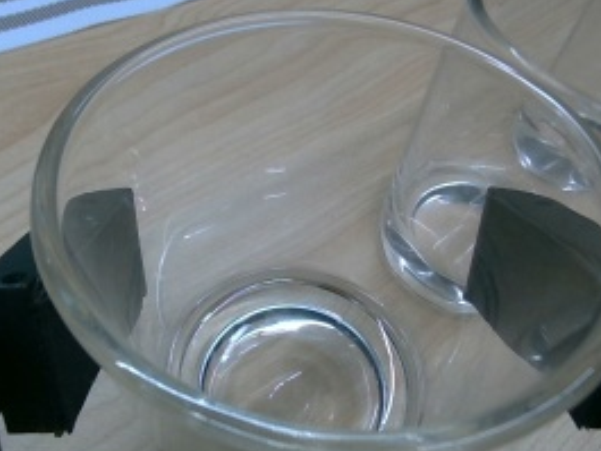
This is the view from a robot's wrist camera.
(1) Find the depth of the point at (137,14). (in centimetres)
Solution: approximately 24.2 centimetres
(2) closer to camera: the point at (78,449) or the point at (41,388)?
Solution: the point at (41,388)
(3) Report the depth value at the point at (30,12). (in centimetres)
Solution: approximately 22.7 centimetres
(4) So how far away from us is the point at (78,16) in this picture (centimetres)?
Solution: approximately 23.3 centimetres
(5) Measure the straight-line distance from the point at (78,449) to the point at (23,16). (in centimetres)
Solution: approximately 19.9 centimetres
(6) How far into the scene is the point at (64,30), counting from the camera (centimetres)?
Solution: approximately 22.4 centimetres
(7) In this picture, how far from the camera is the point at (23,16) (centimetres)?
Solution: approximately 22.5 centimetres
